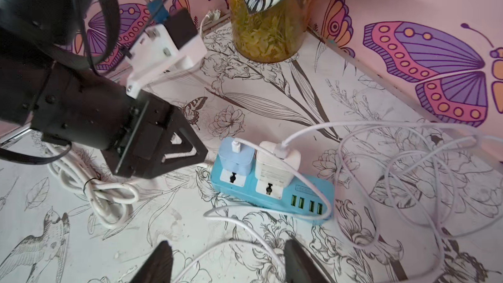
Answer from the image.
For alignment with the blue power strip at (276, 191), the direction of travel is right.
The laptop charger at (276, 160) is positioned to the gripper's right.
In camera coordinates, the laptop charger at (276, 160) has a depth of 23 cm.
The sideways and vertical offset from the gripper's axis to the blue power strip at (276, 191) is 6 cm to the right and 9 cm down.
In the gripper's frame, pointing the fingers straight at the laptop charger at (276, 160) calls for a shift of 5 cm to the right and 4 cm down.
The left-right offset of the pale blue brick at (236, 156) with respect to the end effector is 1 cm to the right.
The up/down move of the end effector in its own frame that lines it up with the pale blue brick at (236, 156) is 5 cm down.
